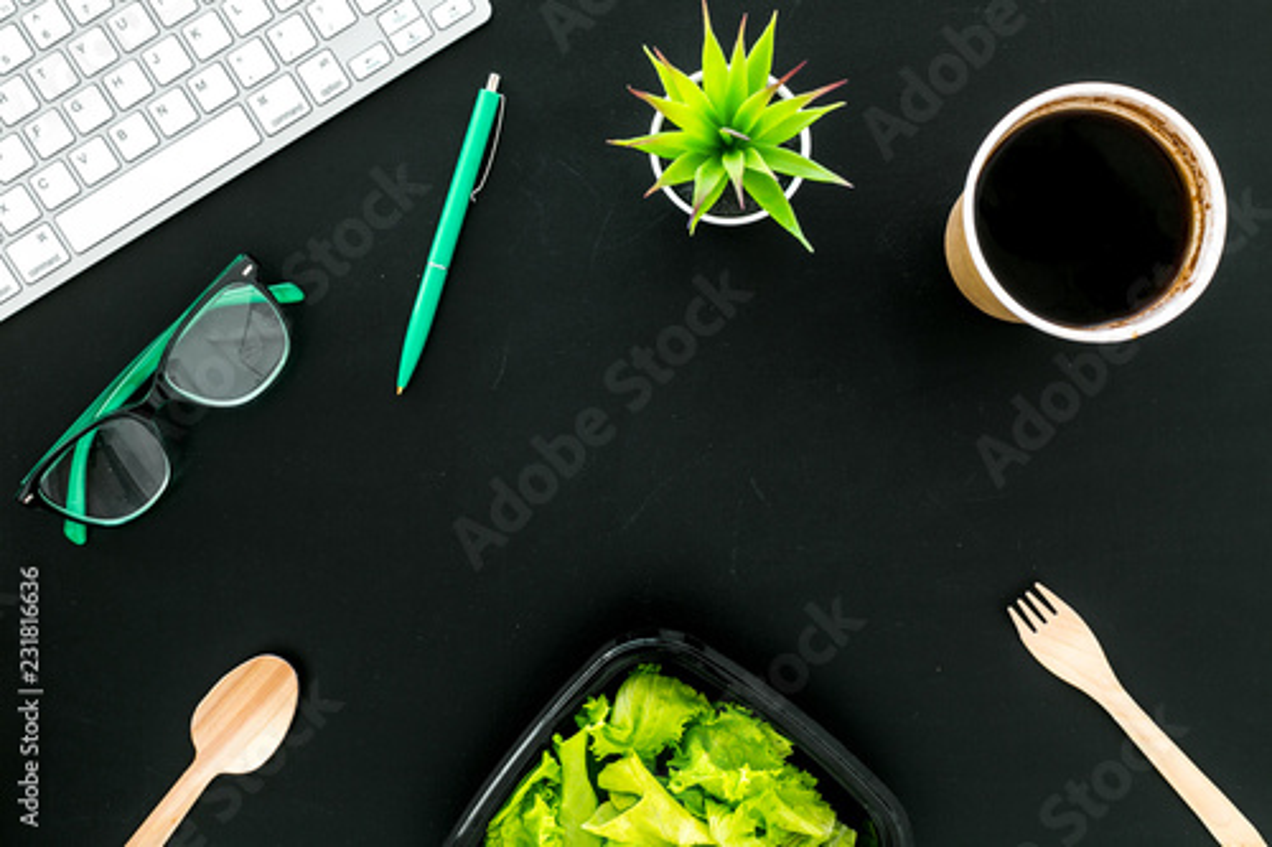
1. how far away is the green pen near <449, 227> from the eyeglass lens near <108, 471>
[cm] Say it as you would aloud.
Eighteen centimetres.
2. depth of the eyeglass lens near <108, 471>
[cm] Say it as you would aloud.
Sixty-four centimetres.
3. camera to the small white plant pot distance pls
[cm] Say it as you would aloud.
Fifty-nine centimetres.
